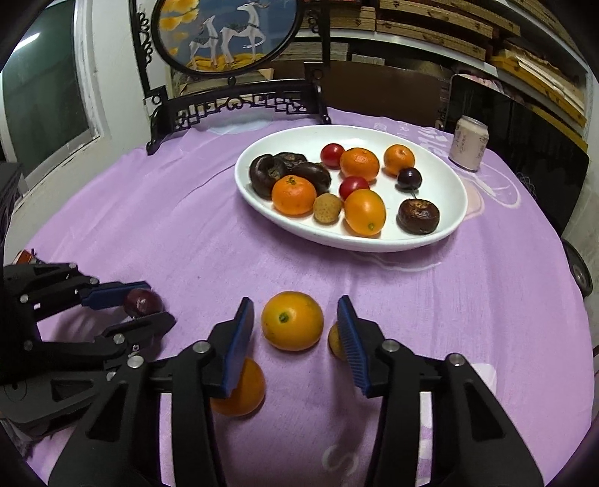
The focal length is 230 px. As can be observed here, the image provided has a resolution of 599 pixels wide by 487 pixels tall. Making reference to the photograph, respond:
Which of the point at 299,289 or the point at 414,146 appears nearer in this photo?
the point at 299,289

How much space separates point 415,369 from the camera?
6.1cm

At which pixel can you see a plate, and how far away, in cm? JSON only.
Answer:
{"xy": [449, 195], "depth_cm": 21.0}

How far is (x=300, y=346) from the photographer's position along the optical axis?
116 millimetres

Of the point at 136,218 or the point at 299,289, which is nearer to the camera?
the point at 299,289

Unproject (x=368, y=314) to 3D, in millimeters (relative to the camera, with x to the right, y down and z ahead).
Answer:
(48, 47, 147)

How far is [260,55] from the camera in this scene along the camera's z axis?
0.338 metres

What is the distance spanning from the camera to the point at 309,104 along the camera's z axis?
16.89 inches

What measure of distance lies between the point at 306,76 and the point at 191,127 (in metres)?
0.277

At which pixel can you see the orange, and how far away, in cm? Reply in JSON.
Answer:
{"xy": [292, 320], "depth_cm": 11.4}

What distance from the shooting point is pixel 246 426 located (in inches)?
3.83

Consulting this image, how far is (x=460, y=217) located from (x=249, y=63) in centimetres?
45.4

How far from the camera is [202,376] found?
63mm

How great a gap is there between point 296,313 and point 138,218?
0.227 m

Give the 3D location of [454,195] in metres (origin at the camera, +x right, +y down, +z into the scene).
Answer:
(0.170, -0.053, 0.203)

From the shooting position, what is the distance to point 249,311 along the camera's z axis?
11.3 cm

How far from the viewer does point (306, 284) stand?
0.166 m

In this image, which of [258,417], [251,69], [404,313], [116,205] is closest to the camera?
[258,417]

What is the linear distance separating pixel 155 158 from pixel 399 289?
0.460 meters
